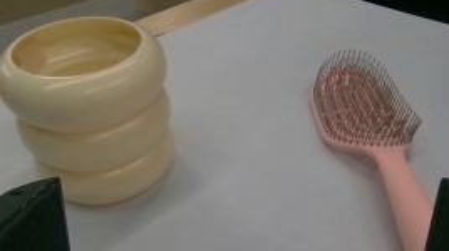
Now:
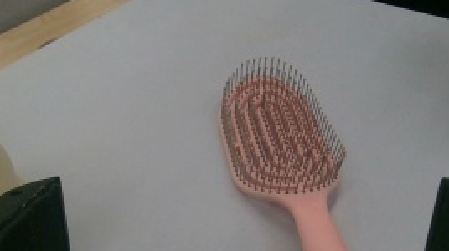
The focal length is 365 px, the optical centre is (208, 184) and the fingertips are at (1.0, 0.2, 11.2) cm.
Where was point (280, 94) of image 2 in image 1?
[364, 79]
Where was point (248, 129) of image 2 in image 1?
[336, 103]
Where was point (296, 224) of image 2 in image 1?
[378, 166]
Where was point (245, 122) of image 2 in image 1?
[333, 98]
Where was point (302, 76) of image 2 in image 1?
[384, 67]
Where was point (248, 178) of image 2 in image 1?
[338, 136]
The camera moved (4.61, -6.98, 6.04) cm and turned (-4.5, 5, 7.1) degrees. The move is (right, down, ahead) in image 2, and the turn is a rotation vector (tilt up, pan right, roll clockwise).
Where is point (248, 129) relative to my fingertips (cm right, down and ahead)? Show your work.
Match in image 1: (336, 103)
Lens distortion: small
Without the rotation = (336, 103) rotated by (4.5, -5, -7.1) degrees = (291, 61)
Parallax in y = 61 - 129 = -68 px
Pixels from centre = 61 - 184 = -123 px
Depth = (focal length * move down - pixels from centre * move ahead) / parallax = (365 * (-6.98) - (-123) * 6.04) / (-68) = (-2547.7 - (-742.92)) / (-68) = -1804.78 / (-68) = 26.5 cm
Right of the camera = (x - centre x) * depth / focal length = (248 - 208) * 26.5 / 365 = 2.9 cm
Down from the camera = (y - centre y) * depth / focal length = (129 - 184) * 26.5 / 365 = -4.0 cm
Offset = (right, down, depth) - fingertips = (2.9, -4.0, 26.5) - (1.0, 0.2, 11.2) = (1.9, -4.2, 15.3) cm
Between the fingers? no
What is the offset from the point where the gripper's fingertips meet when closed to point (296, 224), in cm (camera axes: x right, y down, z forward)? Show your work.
Match in image 1: (378, 166)
Lens distortion: small
Without the rotation = (378, 166) rotated by (4.5, -5, -7.1) degrees = (337, 120)
Parallax in y = 120 - 224 = -104 px
Pixels from centre = 120 - 184 = -64 px
Depth = (focal length * move down - pixels from centre * move ahead) / parallax = (365 * (-6.98) - (-64) * 6.04) / (-104) = (-2547.7 - (-386.56)) / (-104) = -2161.14 / (-104) = 20.8 cm
Right of the camera = (x - centre x) * depth / focal length = (296 - 208) * 20.8 / 365 = 5.0 cm
Down from the camera = (y - centre y) * depth / focal length = (224 - 184) * 20.8 / 365 = 2.3 cm
Offset = (right, down, depth) - fingertips = (5.0, 2.3, 20.8) - (1.0, 0.2, 11.2) = (4.0, 2.1, 9.6) cm
Between the fingers? no
